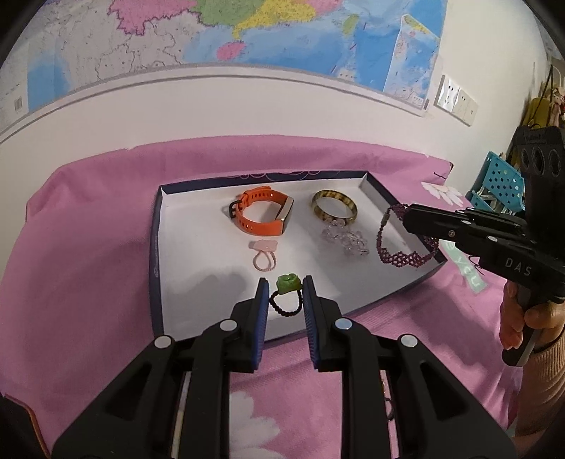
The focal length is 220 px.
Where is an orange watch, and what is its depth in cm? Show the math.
Position in the image: (263, 193)
Edges: (235, 201), (288, 220)
Span in the image = √((288 − 235)² + (220 − 201)²) = 56 px
Real span ≈ 6.1 cm
Depth = focal length × real span ÷ span in the image = 220 × 6.1 ÷ 56 = 24.0 cm
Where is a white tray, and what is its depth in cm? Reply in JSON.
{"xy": [203, 270], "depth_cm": 18.5}
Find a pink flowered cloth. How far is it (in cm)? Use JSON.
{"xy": [102, 219], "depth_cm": 20.1}
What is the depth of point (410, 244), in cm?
25.5
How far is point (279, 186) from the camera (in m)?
0.278
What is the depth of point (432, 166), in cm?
48.0
